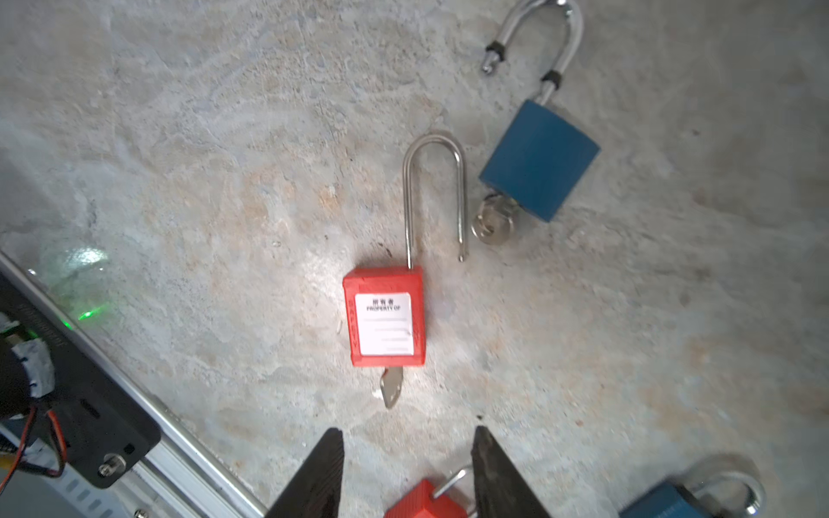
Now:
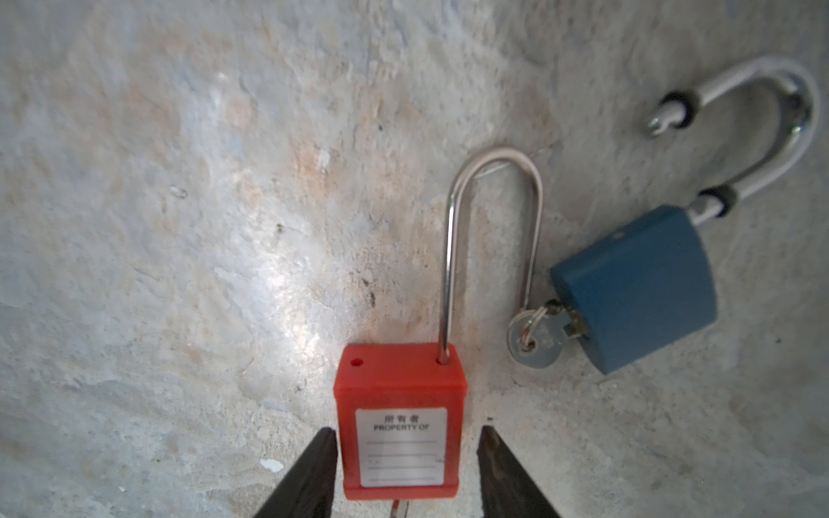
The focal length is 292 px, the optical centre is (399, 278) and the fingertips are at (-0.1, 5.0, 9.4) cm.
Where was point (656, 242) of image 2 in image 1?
[522, 126]
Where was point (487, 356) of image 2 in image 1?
[476, 255]
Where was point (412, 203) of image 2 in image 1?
[384, 187]
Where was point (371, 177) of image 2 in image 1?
[357, 186]
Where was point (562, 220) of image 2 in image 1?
[471, 147]
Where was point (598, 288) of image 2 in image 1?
[500, 171]
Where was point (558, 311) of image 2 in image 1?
[495, 199]
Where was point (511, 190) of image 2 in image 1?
[433, 150]
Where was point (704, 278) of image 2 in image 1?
[567, 128]
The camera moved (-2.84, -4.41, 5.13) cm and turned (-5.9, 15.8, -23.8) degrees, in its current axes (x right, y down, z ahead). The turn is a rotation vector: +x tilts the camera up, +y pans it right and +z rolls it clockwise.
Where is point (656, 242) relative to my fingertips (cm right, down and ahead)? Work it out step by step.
Match in image 1: (522, 126)
Lens distortion: small
Without the rotation = (522, 126) rotated by (5.9, -15.8, 23.8) degrees = (493, 149)
Parallax in x = 493 - 656 = -163 px
Pixels from centre = 493 - 399 = 94 px
Depth = (focal length × move right - pixels from centre × move ahead) / parallax = (292 × (-2.84) - 94 × 5.13) / (-163) = (-829.28 - 482.22) / (-163) = -1311.5 / (-163) = 8.0 cm
Right of the camera = (x - centre x) × depth / focal length = (656 - 399) × 8.0 / 292 = 7.0 cm
Down from the camera = (y - centre y) × depth / focal length = (242 - 278) × 8.0 / 292 = -1.0 cm
Offset = (right, down, depth) - fingertips = (7.0, -1.0, 8.0) - (-0.1, 5.0, 9.4) = (7.1, -6.0, -1.4) cm
Between the fingers? no
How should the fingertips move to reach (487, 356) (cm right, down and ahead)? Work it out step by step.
Match in image 1: (476, 255)
Lens distortion: small
Without the rotation = (476, 255) rotated by (5.9, -15.8, 23.8) degrees = (405, 243)
Parallax in y = 243 - 356 = -113 px
Pixels from centre = 243 - 278 = -35 px
Depth = (focal length × move down - pixels from centre × move ahead) / parallax = (292 × (-4.41) - (-35) × 5.13) / (-113) = (-1287.72 - (-179.55)) / (-113) = -1108.17 / (-113) = 9.8 cm
Right of the camera ≈ 3.0 cm
Down from the camera ≈ 2.4 cm
Offset = (right, down, depth) - fingertips = (3.0, 2.4, 9.8) - (-0.1, 5.0, 9.4) = (3.1, -2.6, 0.4) cm
Between the fingers? no
